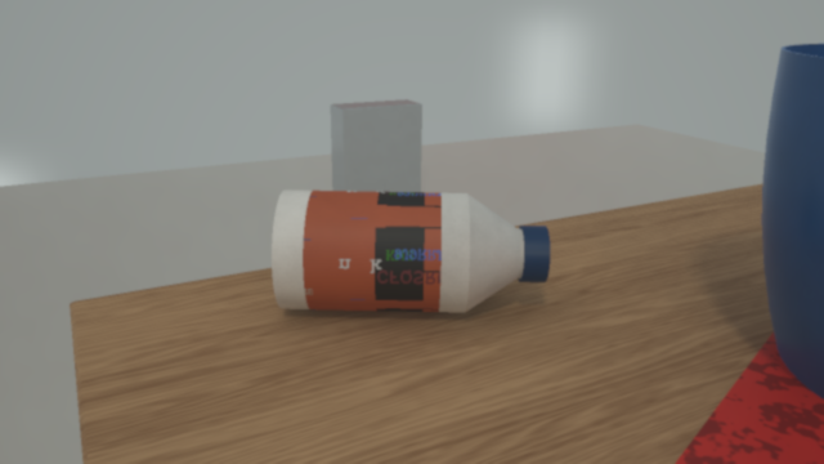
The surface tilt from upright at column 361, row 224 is 45 deg.
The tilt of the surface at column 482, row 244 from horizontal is 65 deg.
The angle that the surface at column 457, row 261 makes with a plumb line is 14 deg.
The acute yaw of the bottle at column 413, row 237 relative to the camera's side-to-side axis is 1 deg.
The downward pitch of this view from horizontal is 20 deg.
